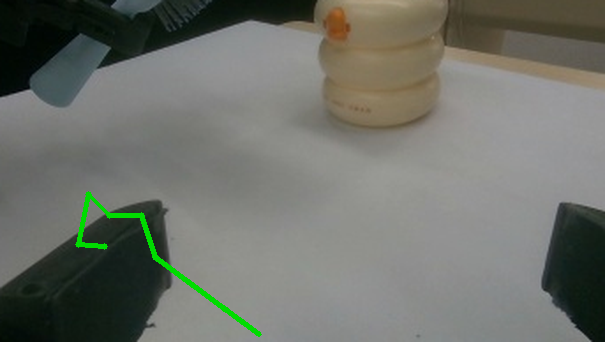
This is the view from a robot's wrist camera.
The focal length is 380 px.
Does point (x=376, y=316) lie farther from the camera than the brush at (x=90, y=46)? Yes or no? No
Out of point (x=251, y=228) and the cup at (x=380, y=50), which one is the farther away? The cup at (x=380, y=50)
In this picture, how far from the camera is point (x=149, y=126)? Around 37.3 centimeters
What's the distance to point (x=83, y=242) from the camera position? Around 6.8 centimeters
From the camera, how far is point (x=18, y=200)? Around 29.3 centimeters
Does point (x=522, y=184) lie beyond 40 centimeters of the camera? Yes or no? No
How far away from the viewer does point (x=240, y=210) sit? Around 25.2 centimeters
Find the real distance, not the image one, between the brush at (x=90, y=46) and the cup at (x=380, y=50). Around 20.6 centimeters
